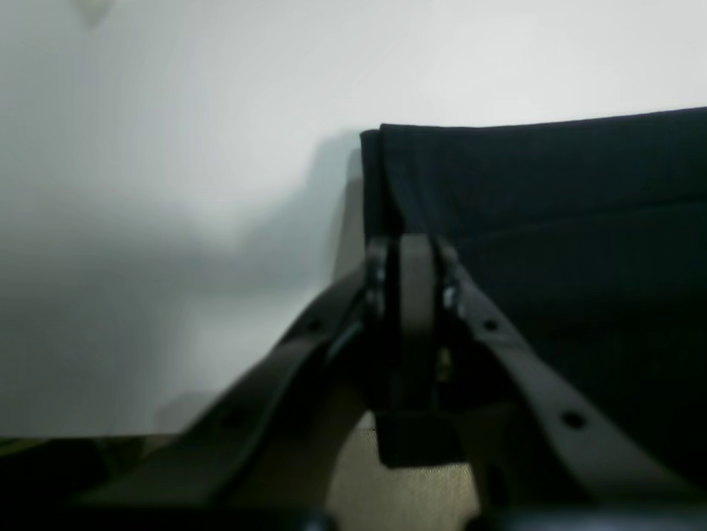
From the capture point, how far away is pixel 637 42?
0.634ft

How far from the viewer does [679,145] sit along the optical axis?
0.181 metres

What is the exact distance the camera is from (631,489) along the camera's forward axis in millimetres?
46

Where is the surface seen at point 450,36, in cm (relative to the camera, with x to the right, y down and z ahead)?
(5.0, -11.6, 20.6)

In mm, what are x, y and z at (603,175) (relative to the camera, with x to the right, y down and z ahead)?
(120, -43, 185)

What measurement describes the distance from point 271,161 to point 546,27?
156 millimetres

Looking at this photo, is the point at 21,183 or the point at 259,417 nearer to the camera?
the point at 259,417

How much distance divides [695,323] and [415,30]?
0.198 meters

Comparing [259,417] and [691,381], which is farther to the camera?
[691,381]

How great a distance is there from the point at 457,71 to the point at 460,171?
58 millimetres

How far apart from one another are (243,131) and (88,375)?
0.494 ft

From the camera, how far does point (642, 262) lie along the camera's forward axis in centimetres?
17.8

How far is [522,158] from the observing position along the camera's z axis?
0.623ft

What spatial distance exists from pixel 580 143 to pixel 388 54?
10.6 cm

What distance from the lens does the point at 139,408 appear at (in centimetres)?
22.9

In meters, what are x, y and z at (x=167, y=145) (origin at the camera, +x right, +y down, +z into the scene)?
(-0.094, -0.062, 0.226)

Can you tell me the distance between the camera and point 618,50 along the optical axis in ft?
0.639

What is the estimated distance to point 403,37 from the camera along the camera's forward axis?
0.210 m

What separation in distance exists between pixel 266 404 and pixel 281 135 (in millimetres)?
177

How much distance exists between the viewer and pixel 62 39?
0.766 feet
